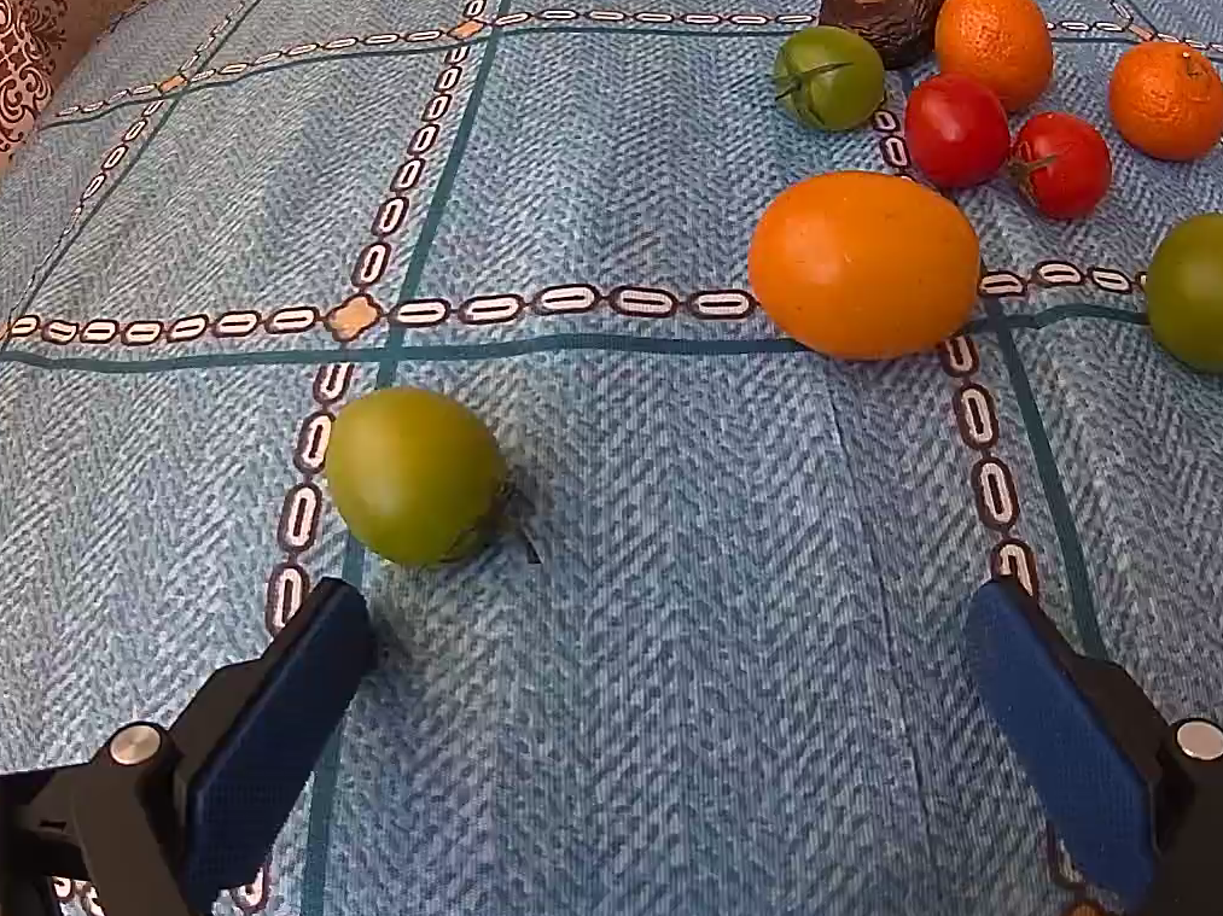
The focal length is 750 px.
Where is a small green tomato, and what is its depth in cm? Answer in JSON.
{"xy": [414, 477], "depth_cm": 10.4}
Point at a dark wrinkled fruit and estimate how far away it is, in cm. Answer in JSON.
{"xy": [883, 12], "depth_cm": 19.5}
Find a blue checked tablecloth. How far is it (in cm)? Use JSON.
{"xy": [671, 797], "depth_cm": 9.7}
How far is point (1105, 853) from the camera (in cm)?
5.9
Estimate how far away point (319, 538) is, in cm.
12.1
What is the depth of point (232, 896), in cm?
8.2
